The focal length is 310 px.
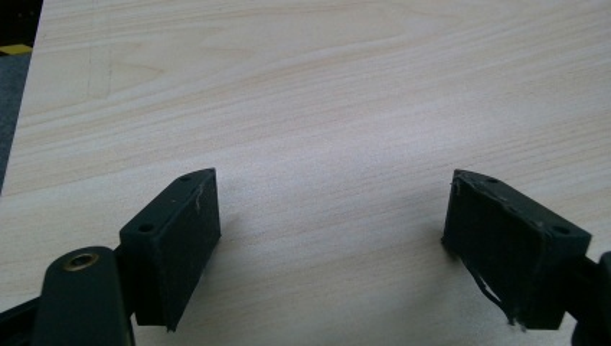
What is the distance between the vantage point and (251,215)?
107 millimetres

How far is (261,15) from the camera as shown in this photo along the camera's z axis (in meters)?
0.158

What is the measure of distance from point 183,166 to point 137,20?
0.094 meters

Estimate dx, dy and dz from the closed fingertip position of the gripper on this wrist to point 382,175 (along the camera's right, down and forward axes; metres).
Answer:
(0.018, -0.007, 0.000)

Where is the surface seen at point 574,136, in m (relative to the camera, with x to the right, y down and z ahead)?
(0.105, -0.014, 0.121)

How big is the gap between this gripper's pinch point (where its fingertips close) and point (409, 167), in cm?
3.0

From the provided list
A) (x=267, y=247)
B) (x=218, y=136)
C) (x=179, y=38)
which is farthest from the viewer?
(x=179, y=38)

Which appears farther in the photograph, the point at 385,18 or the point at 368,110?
the point at 385,18

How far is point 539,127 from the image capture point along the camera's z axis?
123 millimetres

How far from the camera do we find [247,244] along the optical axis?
0.102 metres

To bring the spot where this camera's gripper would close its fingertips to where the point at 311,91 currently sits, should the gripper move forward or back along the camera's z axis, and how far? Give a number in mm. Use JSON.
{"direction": "forward", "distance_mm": 19}

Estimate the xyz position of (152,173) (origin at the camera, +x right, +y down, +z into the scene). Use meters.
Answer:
(-0.057, 0.000, 0.115)

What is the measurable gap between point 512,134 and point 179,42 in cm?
15.1

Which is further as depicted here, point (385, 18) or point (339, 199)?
point (385, 18)

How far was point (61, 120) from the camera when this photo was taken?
127 millimetres

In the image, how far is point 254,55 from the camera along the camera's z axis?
144 millimetres

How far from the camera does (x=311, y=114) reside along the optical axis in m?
0.127

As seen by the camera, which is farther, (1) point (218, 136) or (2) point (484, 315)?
(1) point (218, 136)

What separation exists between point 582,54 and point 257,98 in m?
0.149

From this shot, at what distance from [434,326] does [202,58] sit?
0.458ft

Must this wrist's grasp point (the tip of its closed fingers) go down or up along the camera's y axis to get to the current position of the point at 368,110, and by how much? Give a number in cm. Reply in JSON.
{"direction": "up", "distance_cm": 3.3}

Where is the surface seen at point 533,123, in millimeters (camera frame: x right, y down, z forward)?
(91, -20, 124)

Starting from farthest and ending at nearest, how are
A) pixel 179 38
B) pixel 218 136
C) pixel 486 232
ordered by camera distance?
pixel 179 38, pixel 218 136, pixel 486 232

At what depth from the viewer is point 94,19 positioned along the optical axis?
158 millimetres

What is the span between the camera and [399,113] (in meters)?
0.127
